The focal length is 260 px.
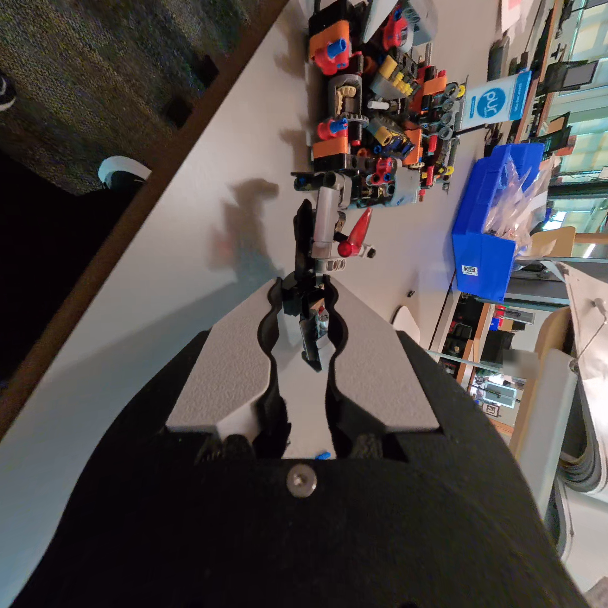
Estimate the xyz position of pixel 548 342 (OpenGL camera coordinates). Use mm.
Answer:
(266, -41, -277)

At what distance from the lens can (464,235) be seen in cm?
47.9

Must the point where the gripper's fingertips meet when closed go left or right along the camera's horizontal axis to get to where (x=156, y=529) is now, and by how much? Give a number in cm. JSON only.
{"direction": "left", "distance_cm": 2.5}

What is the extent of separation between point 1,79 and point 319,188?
0.811 meters

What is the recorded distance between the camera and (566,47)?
4047 mm

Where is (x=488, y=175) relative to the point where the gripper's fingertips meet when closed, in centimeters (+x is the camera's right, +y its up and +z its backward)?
(35.3, 23.1, -33.7)

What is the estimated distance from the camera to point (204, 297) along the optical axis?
4.99 inches

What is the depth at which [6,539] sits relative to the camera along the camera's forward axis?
0.088 meters

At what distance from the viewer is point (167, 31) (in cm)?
70.1

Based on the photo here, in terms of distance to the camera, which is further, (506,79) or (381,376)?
(506,79)

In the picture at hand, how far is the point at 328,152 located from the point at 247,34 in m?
0.071

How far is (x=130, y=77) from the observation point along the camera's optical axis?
2.181ft

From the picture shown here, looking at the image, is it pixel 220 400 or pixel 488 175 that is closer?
pixel 220 400

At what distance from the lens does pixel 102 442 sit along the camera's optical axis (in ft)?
0.194

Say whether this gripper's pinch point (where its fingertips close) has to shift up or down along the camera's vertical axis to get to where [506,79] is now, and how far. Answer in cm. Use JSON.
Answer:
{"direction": "up", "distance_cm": 28.9}

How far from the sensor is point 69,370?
3.61 inches

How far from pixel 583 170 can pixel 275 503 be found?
7851mm

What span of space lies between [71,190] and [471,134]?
35.07 inches

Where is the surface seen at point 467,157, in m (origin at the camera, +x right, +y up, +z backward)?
(0.305, 0.272, -0.475)

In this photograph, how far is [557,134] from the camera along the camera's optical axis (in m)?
4.051

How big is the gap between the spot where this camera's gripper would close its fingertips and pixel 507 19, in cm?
68.8

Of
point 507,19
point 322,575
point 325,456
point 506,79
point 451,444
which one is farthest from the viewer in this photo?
point 507,19

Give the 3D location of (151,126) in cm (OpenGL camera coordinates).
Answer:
(-43.0, 50.1, -72.1)

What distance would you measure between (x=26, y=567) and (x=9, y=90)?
841mm

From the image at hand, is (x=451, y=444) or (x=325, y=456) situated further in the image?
(x=325, y=456)

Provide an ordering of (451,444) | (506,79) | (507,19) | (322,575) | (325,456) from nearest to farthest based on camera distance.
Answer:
(322,575), (451,444), (325,456), (506,79), (507,19)

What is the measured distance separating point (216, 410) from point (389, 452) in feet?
0.147
